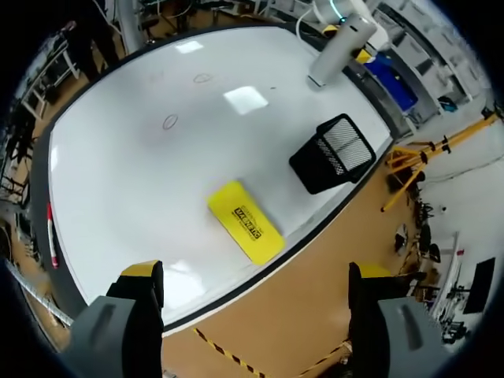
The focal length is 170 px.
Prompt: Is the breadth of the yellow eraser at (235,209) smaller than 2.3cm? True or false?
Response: False

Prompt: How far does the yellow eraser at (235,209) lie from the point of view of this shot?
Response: Roughly 20.3cm from the viewpoint.

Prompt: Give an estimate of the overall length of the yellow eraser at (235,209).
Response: About 10.7cm, I think.

